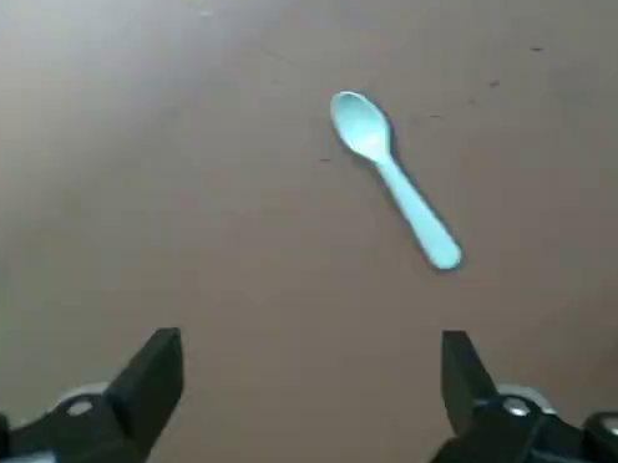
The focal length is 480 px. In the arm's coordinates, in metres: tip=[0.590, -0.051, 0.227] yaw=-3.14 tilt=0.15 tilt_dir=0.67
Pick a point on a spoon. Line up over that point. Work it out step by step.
Spoon: at (391, 179)
Spot straight below the gripper: (364, 183)
Error right in the image ≈ 0.021 m
Error up in the image ≈ 0.004 m
Image right, in the arm's axes = (cos(yaw), sin(yaw)) = (cos(-3.14), sin(-3.14)) = (-1.000, -0.002)
Image up, in the arm's axes = (-sin(yaw), cos(yaw)) = (0.002, -1.000)
Move = error right × image right + error up × image up = 0.021 × (-1.000, -0.002) + 0.004 × (0.002, -1.000) = (-0.021, -0.004) m
Goal = tip + move = (0.590, -0.051) + (-0.021, -0.004) = (0.569, -0.055) m
Distance to move = √((-0.021)² + (-0.004)²) = 0.021 m
Lined up already (within 0.02 m)? 0.021 ≥ 0.02, so no
